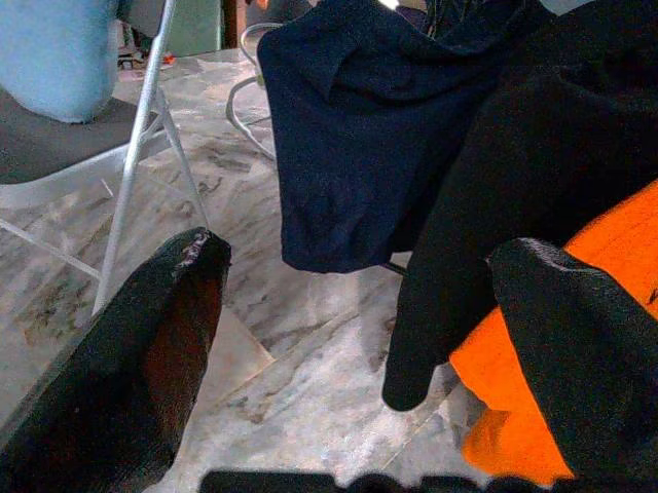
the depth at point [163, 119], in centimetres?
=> 78.9 cm
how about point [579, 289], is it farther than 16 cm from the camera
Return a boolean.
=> false
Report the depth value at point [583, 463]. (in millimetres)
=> 69 mm
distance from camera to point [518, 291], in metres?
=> 0.090 m
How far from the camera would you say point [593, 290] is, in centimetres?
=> 7.2 cm
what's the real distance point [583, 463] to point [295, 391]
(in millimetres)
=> 827 mm
